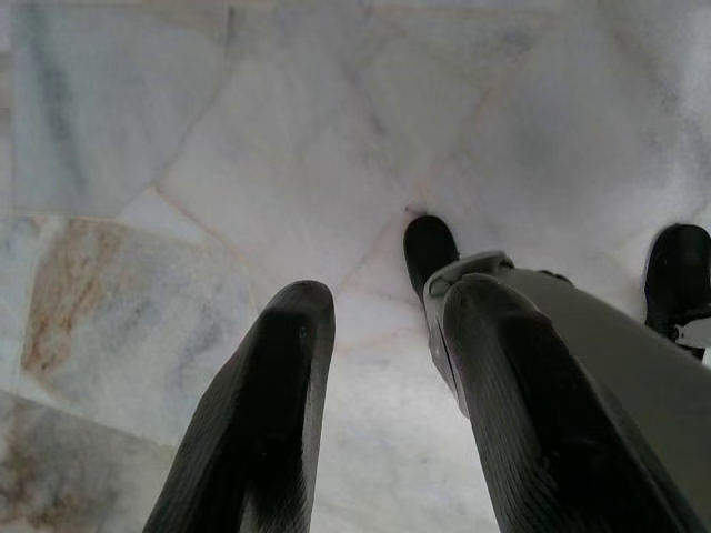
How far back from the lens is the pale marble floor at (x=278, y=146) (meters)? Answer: 0.647 meters.
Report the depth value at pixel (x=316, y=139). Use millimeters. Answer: 639 millimeters.
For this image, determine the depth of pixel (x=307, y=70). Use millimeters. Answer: 632 millimeters.
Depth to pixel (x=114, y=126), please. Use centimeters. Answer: 67.7 centimeters.
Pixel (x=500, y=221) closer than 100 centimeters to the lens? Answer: Yes.
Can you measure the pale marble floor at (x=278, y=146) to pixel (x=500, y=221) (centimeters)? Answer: 33.1 centimeters.
